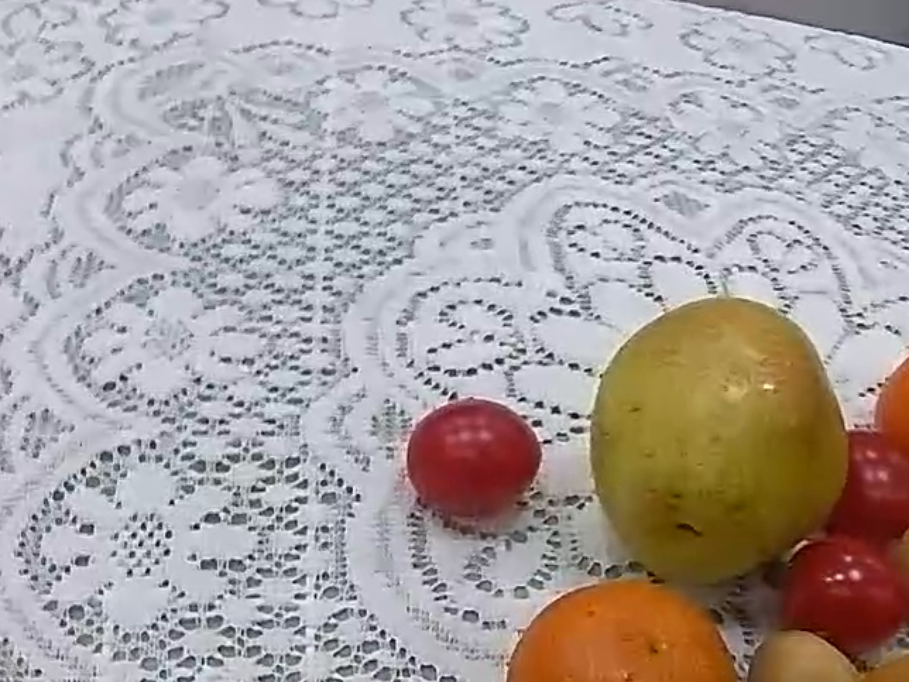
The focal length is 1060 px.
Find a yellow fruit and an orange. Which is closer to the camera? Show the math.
Yellow fruit: at (719, 439), depth ≈ 22.6 cm
Orange: at (625, 681), depth ≈ 19.9 cm
Depths: 19.9 < 22.6
Closer: orange
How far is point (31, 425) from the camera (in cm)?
25.3
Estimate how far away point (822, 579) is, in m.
0.24
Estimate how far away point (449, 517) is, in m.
0.26
